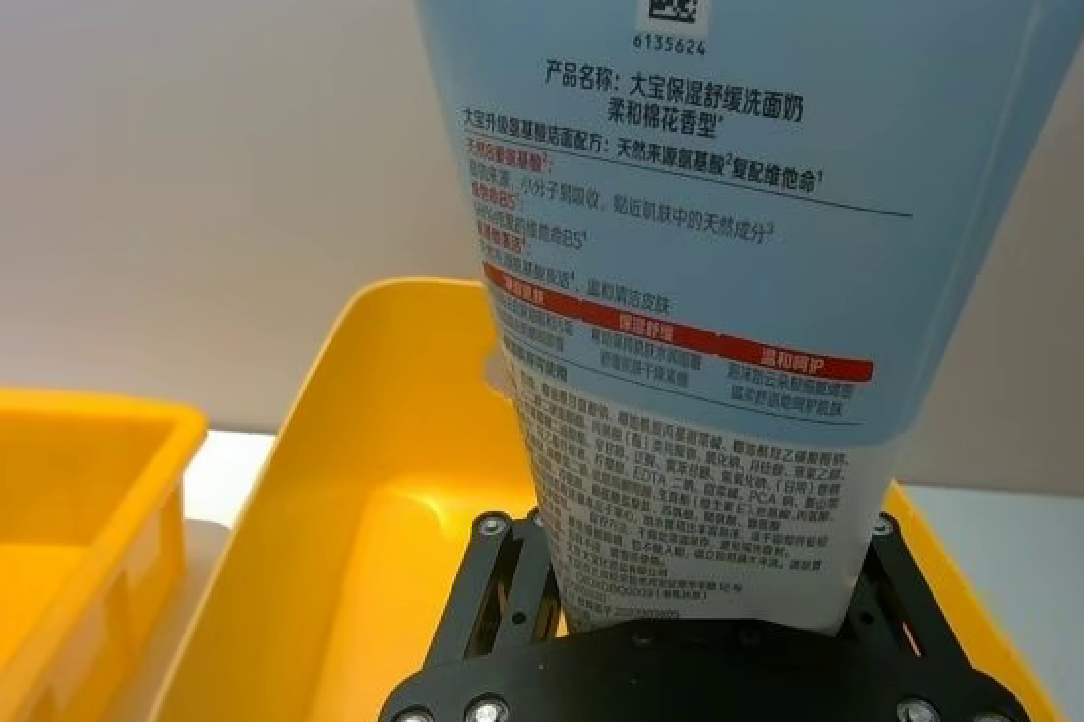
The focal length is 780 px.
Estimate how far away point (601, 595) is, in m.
0.125
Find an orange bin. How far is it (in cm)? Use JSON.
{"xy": [89, 463], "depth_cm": 31.2}
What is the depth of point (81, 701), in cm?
24.0
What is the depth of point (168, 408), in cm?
31.5
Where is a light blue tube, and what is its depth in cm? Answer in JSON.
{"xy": [750, 95], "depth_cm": 7.6}
